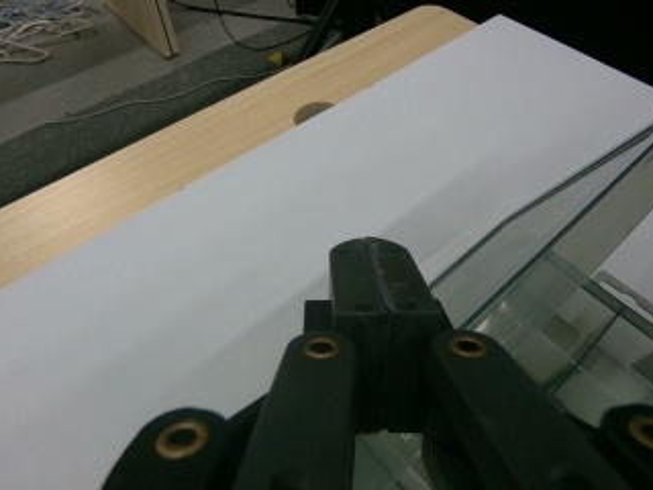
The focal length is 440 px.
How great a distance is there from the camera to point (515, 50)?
1.453 ft

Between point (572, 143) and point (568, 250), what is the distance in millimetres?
245

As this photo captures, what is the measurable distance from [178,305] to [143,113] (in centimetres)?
132.6

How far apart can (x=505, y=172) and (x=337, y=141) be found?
136mm

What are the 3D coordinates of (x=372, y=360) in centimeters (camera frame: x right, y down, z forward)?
(0.9, 2.1, 8.2)

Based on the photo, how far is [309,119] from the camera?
41.6 cm

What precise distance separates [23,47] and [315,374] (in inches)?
81.47

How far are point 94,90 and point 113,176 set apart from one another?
1352 millimetres

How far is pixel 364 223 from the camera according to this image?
0.320 meters

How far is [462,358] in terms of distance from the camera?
0.228 ft

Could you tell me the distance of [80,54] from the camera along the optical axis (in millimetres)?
1623

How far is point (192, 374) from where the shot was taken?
257 mm

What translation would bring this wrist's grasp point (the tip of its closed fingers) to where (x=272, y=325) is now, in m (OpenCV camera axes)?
(-0.045, 0.043, 0.162)

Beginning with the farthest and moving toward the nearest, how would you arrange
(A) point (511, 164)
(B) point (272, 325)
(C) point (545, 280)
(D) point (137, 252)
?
(A) point (511, 164), (D) point (137, 252), (B) point (272, 325), (C) point (545, 280)

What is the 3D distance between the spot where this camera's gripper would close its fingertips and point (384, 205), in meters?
0.222

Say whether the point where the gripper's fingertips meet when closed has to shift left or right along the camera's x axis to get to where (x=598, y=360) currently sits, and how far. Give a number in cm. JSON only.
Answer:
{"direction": "right", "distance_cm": 12.6}

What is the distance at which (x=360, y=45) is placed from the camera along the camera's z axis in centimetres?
48.4

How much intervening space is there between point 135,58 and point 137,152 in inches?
56.85

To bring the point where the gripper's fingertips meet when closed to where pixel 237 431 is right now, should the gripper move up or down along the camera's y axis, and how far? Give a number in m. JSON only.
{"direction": "down", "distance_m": 0.019}

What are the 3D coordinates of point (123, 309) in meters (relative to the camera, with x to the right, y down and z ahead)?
(-0.130, 0.041, 0.282)

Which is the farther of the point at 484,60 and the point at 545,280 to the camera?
the point at 484,60

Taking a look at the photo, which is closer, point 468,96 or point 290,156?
point 290,156

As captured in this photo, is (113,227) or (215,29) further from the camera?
(215,29)

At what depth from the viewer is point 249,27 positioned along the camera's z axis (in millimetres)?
1697

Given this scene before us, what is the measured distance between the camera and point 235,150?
1.300 ft

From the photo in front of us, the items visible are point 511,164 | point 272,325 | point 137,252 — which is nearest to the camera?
point 272,325

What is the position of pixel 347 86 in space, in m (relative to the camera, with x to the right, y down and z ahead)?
(0.022, -0.159, 0.443)
